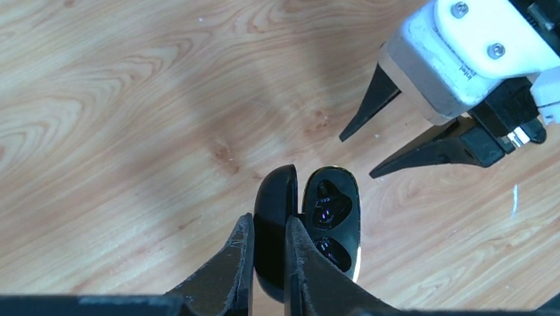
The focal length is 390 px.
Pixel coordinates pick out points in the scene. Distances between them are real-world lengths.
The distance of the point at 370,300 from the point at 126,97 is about 29cm.
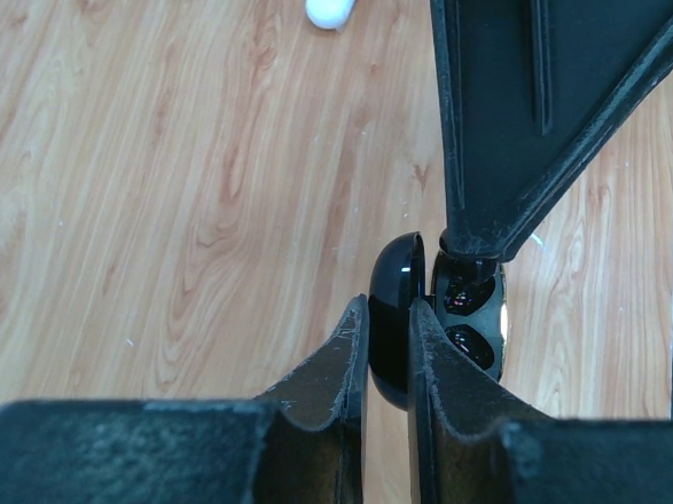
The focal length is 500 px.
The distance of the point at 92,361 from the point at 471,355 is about 36cm.
